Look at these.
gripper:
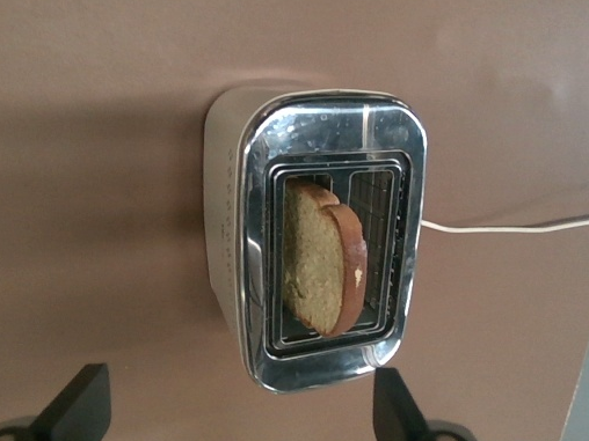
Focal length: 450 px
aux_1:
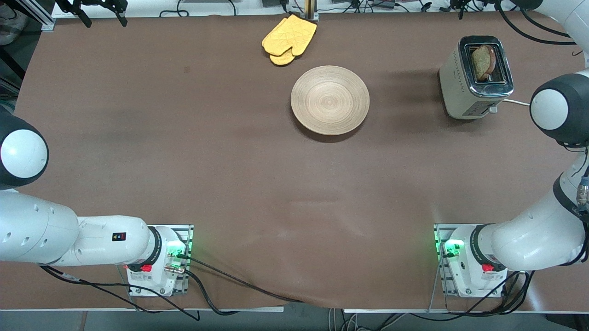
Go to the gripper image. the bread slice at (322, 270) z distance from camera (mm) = 322
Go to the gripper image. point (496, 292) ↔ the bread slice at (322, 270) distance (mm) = 471
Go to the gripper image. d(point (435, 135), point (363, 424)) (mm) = 437
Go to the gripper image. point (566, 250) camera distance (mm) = 713
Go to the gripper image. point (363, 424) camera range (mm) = 683
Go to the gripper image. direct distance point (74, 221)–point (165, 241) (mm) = 95
